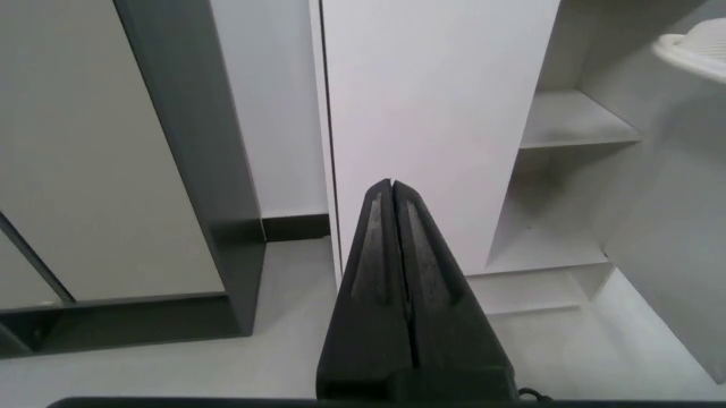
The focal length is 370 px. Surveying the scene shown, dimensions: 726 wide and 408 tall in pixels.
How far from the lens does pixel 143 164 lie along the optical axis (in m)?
0.447

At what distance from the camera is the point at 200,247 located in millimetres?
539

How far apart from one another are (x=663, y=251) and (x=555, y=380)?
0.272 meters

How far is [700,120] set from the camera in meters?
0.474

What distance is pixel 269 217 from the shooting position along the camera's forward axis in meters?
0.856

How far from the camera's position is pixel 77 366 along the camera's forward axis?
2.138 feet

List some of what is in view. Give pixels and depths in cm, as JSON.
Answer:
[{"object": "closed door", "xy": [430, 102], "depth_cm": 43.3}]

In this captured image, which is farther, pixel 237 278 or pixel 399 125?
pixel 237 278

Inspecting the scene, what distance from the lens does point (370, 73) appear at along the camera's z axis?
405 millimetres

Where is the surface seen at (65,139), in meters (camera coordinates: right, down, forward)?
(-0.336, -0.079, 0.420)

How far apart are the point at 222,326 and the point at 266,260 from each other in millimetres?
206

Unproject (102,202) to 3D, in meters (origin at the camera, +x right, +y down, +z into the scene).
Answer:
(-0.333, -0.009, 0.476)

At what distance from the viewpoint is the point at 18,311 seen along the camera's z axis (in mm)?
585

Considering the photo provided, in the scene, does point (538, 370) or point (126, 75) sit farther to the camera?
point (538, 370)

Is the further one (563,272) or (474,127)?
(563,272)

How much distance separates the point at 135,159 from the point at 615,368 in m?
0.818

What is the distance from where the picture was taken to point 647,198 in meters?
0.556

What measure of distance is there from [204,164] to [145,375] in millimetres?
400
